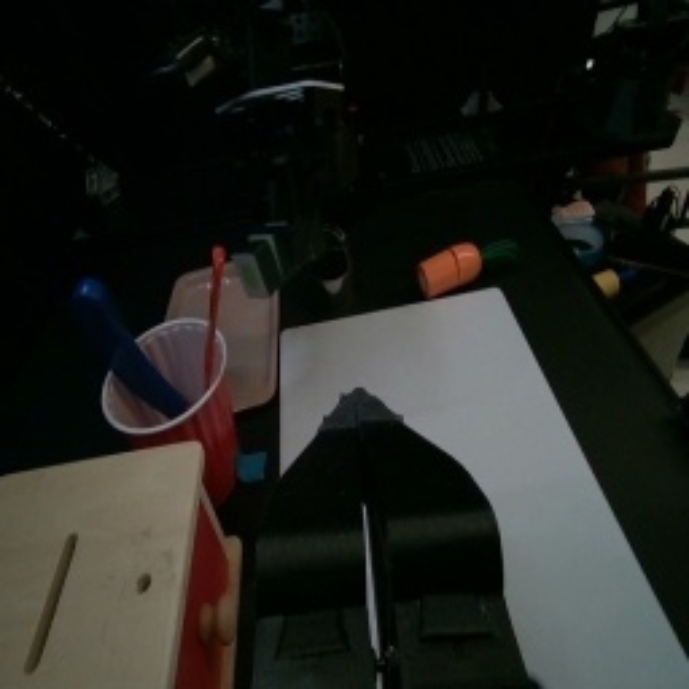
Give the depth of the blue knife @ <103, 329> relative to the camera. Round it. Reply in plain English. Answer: Maybe 0.27 m.
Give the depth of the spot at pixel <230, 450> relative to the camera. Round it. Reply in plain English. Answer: Maybe 0.33 m.
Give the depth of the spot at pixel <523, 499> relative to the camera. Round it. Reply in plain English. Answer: Maybe 0.31 m.
